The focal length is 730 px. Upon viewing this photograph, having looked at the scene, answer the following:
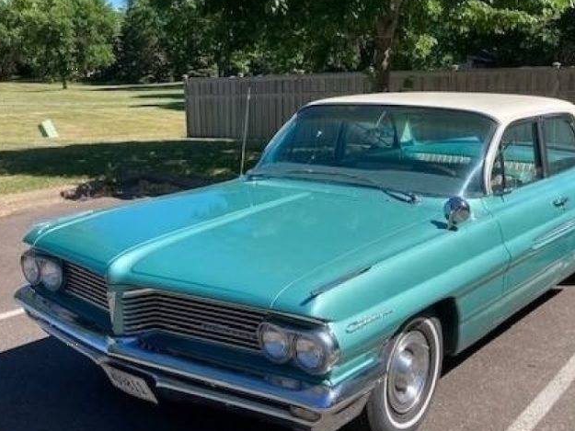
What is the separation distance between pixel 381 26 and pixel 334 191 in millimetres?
7981

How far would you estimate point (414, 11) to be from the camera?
10.1m

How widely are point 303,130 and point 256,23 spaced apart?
22.2 ft

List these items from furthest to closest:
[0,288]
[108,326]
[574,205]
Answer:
[0,288] > [574,205] > [108,326]

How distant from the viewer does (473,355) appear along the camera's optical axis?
14.5 feet

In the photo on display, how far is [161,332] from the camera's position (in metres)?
3.24

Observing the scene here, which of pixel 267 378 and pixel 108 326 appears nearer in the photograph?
pixel 267 378

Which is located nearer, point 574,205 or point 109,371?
point 109,371

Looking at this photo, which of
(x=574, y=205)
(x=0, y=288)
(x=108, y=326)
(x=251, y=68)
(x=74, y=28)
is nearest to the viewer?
(x=108, y=326)

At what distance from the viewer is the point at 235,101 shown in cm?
1942

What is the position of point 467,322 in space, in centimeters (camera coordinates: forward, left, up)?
(368, -91, -54)

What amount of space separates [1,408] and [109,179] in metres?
7.60

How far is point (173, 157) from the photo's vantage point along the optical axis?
1390 centimetres

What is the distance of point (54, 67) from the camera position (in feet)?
256

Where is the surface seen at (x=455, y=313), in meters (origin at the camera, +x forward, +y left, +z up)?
(3.59, -0.83, -0.49)

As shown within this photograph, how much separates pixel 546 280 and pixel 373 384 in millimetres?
2014

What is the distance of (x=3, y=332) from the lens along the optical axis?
5030mm

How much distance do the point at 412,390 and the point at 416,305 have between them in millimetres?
483

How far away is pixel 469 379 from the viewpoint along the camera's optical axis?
4083 mm

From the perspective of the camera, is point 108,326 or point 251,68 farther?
point 251,68

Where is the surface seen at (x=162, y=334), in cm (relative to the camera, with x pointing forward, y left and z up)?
(324, 54, -52)

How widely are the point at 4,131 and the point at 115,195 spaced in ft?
44.9

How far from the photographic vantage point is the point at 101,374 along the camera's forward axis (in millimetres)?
4311
